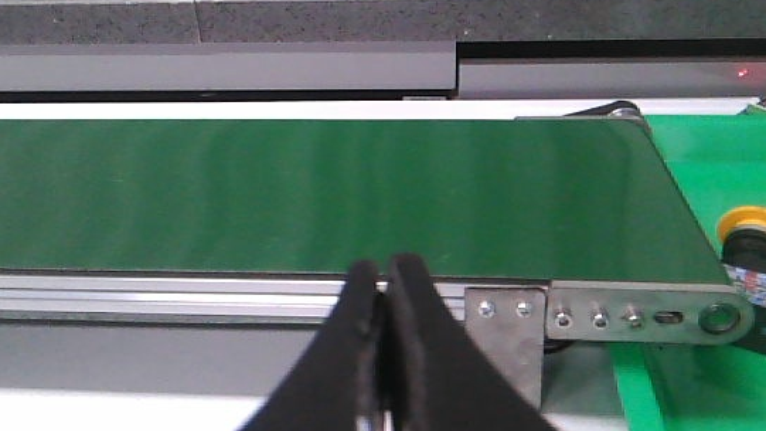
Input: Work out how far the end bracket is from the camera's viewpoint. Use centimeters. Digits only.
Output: 28.8
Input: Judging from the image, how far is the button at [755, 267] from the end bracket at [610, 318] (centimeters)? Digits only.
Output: 11.4
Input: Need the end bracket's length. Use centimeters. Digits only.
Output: 8.3
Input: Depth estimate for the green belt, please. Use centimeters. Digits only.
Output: 35.8
